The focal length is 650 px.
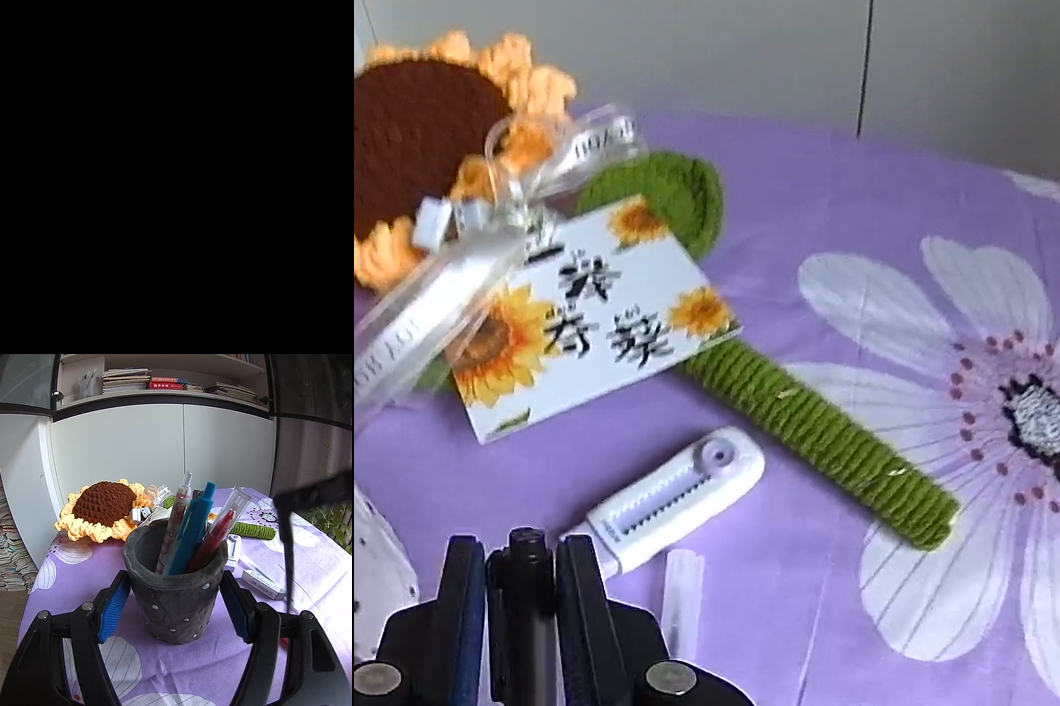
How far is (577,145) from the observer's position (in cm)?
29.5

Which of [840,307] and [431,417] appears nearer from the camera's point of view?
[431,417]

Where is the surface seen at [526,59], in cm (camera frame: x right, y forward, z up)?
(-10.0, 35.5, 18.1)

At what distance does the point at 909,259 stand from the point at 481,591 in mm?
289

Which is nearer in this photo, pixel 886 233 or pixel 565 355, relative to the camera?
pixel 565 355

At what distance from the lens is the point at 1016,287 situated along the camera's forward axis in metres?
0.33

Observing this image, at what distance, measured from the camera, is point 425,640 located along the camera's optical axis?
8.0 centimetres

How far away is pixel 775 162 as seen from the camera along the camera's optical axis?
0.38 m

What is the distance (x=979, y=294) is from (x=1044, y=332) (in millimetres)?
41

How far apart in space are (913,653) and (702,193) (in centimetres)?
23.7

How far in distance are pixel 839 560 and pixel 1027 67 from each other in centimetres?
53.7

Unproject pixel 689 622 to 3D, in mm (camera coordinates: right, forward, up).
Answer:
(-2, 202, -88)

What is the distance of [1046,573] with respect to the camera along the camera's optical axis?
221 mm

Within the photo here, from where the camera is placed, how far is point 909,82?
1.873 feet

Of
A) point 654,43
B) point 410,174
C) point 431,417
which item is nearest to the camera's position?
point 431,417

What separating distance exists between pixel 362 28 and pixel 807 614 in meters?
0.71

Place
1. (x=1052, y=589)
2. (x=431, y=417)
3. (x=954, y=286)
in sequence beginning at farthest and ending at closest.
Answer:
(x=954, y=286), (x=431, y=417), (x=1052, y=589)

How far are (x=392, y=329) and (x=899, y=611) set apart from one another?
21.2 cm

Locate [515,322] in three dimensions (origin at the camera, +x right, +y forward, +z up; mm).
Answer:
(-76, 248, 12)

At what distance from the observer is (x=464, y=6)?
0.56m

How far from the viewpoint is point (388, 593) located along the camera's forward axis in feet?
0.57

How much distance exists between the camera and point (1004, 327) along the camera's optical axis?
0.996ft
